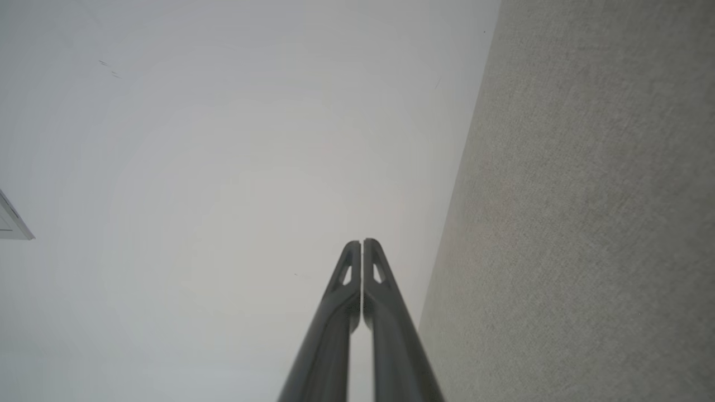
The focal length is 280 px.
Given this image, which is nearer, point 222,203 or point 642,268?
point 642,268

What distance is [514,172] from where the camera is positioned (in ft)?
0.831

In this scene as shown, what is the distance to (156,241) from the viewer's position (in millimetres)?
591

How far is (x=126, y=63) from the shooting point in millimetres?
442

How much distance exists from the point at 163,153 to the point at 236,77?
0.665ft

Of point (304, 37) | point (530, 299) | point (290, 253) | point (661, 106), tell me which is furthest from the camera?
point (290, 253)

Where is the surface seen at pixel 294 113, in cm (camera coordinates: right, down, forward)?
(-11.3, -16.1, 50.9)

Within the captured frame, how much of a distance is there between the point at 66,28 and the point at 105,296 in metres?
0.564

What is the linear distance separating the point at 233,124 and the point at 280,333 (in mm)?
537

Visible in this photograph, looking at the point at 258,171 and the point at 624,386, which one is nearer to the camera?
the point at 624,386

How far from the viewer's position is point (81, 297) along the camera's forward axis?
0.630 m

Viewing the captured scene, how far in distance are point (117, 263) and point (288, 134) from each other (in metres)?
0.490

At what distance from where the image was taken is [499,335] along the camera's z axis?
0.876 feet

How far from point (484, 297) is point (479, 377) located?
0.093m

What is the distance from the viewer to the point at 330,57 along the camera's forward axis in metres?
0.477

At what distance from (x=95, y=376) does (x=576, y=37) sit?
1192 millimetres

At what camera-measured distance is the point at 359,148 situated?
1.770 ft

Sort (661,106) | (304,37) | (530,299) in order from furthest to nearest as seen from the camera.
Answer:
(304,37) > (530,299) > (661,106)

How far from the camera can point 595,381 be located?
15.7 cm

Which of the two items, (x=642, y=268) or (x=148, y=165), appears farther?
(x=148, y=165)

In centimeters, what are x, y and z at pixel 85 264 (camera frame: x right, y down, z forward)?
(-60.8, 14.3, 59.8)

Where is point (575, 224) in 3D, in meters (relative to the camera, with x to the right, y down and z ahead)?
(0.141, 0.015, 0.175)

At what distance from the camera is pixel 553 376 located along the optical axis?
0.191 m
